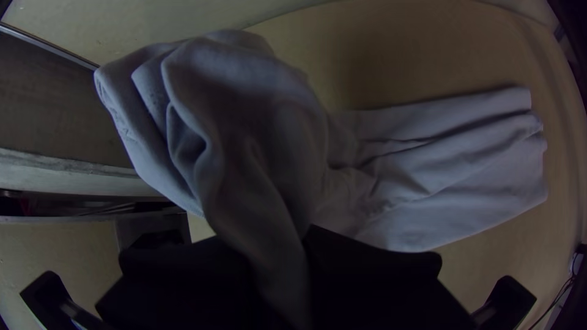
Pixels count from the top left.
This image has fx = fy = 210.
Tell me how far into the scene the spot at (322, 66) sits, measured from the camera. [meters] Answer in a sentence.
The range from the camera to the spot at (322, 66) is 0.285 meters.
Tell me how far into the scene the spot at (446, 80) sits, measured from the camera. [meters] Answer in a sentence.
The range from the camera to the spot at (446, 80) is 0.222 meters.
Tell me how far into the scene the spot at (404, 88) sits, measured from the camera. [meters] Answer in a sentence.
The range from the camera to the spot at (404, 88) is 0.243 meters.
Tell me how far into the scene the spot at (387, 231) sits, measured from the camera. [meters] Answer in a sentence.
The range from the camera to the spot at (387, 231) is 0.219 meters.
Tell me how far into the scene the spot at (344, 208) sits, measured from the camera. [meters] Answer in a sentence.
The range from the camera to the spot at (344, 208) is 0.217 meters.
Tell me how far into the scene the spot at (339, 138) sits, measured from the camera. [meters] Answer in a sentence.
The range from the camera to the spot at (339, 138) is 0.226 meters.
